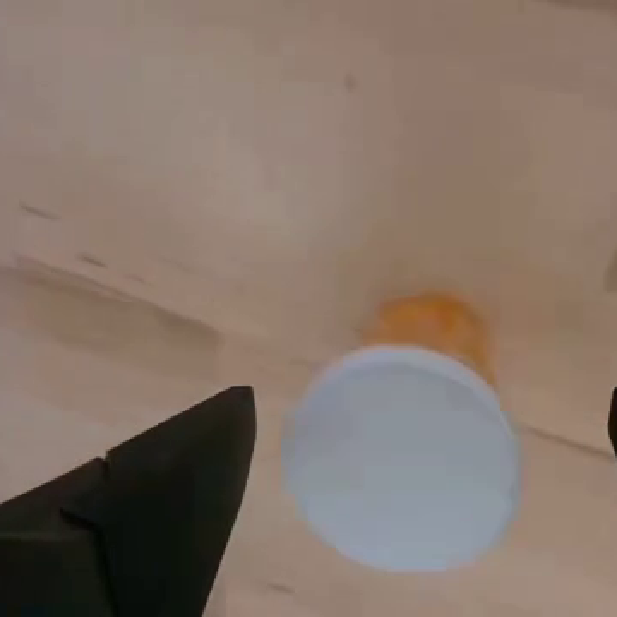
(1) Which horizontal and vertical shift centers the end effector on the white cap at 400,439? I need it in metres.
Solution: 0.008 meters left / 0.000 meters down
